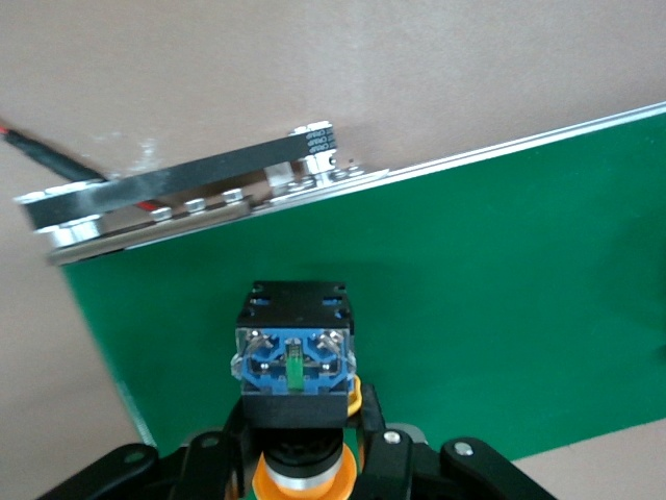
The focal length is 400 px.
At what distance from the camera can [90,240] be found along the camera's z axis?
0.155m

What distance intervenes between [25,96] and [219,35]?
0.322 feet

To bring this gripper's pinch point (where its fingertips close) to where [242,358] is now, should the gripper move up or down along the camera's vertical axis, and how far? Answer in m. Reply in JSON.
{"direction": "up", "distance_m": 0.031}

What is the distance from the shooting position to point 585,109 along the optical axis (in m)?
0.226

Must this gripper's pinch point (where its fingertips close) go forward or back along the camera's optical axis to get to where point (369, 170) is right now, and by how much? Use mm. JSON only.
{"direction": "forward", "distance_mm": 58}

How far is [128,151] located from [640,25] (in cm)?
28.1

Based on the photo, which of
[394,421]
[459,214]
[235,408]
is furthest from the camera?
[394,421]

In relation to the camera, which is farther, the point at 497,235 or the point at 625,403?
the point at 625,403

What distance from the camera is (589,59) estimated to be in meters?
0.219

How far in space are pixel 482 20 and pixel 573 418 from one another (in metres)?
0.203

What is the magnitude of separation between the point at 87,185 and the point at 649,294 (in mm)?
238

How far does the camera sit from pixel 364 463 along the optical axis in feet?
0.353

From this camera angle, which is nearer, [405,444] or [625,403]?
[405,444]

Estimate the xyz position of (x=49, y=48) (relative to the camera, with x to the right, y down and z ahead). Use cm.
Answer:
(-13.6, -9.8, 19.0)

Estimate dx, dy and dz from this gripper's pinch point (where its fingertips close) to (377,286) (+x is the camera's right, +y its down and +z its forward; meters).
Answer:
(0.027, -0.049, 0.002)

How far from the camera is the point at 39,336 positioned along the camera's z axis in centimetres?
22.7

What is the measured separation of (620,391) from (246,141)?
0.220 m

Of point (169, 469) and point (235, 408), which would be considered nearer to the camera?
point (169, 469)

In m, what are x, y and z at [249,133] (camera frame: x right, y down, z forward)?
(-0.045, -0.063, 0.210)

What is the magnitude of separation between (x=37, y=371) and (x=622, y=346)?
31.0 centimetres

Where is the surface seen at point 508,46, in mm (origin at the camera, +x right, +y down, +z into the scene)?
(91, -111, 212)

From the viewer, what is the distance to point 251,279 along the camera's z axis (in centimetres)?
16.1

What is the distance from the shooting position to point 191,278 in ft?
0.521

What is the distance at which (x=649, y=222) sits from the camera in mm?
170

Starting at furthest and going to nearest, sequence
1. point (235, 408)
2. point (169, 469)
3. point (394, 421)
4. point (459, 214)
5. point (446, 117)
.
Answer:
point (446, 117) → point (394, 421) → point (459, 214) → point (235, 408) → point (169, 469)

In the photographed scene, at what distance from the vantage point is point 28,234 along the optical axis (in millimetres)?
212

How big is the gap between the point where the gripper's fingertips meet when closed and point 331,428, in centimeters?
3.4
